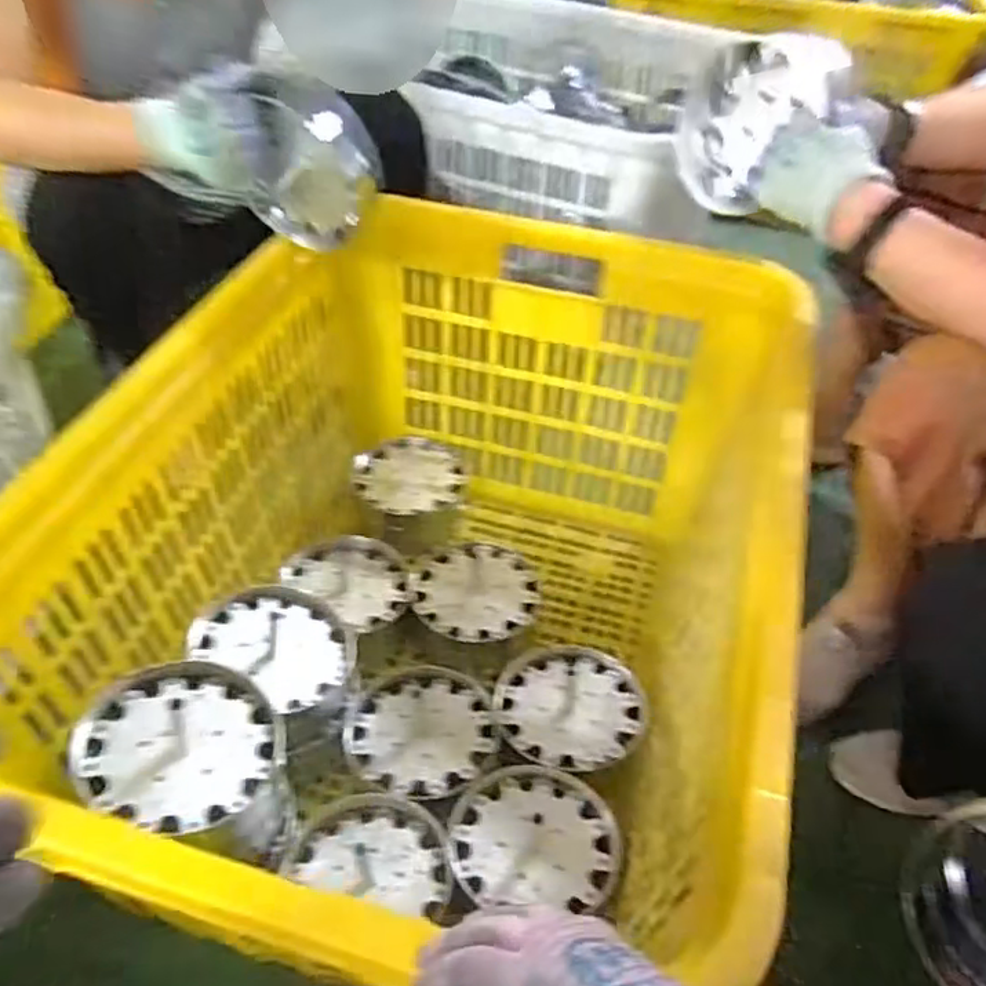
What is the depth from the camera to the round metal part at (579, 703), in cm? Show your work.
Edge pixels: (492, 710), (647, 710)
Actual span across the line of sight: about 17.1 cm
Span in the image = 647 - 492 = 155 px
Focal length: about 780 px
Distance = focal length * actual span / span in the image = 780 * 17.1 / 155 = 86.1 cm
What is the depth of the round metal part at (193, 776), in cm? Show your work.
Edge pixels: (65, 763), (286, 763)
Actual span across the line of sight: about 19.7 cm
Span in the image = 286 - 65 = 221 px
Distance = focal length * actual span / span in the image = 780 * 19.7 / 221 = 69.5 cm
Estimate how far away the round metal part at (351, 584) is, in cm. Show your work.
Edge pixels: (278, 578), (407, 578)
Actual span across the line of sight: about 16.1 cm
Span in the image = 407 - 278 = 129 px
Distance = focal length * actual span / span in the image = 780 * 16.1 / 129 = 97.3 cm
